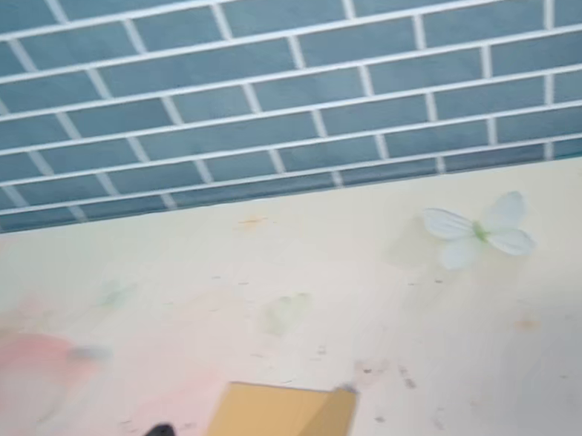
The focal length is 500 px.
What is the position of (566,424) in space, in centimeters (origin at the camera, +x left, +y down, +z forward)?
(-18.6, 13.2, 32.2)

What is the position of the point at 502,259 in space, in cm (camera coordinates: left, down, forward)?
(-19.2, 3.7, 43.1)

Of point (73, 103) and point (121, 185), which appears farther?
point (121, 185)

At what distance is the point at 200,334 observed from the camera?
497 millimetres

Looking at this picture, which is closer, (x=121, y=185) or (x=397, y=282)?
(x=397, y=282)

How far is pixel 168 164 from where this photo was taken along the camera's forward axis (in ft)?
2.123

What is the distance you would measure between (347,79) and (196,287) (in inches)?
9.71

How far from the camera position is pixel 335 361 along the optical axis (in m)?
0.426

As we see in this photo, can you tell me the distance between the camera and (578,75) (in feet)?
1.471

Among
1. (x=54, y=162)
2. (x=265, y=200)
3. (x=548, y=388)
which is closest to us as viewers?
(x=548, y=388)

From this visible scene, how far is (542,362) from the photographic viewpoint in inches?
14.00

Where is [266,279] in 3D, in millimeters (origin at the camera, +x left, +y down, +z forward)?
(17, 55, 516)

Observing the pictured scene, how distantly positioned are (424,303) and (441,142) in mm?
192

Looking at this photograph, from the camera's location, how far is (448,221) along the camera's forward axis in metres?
0.486

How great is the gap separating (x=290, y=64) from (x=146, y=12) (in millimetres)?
143

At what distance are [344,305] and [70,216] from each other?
433 mm

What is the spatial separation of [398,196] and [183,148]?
258 millimetres

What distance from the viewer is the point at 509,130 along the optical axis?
1.674 feet

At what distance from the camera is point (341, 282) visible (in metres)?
0.480

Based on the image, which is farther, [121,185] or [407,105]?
[121,185]

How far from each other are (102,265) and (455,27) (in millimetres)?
446

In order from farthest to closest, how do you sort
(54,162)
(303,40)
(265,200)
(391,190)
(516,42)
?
(54,162) → (265,200) → (391,190) → (303,40) → (516,42)

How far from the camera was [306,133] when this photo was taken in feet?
1.878
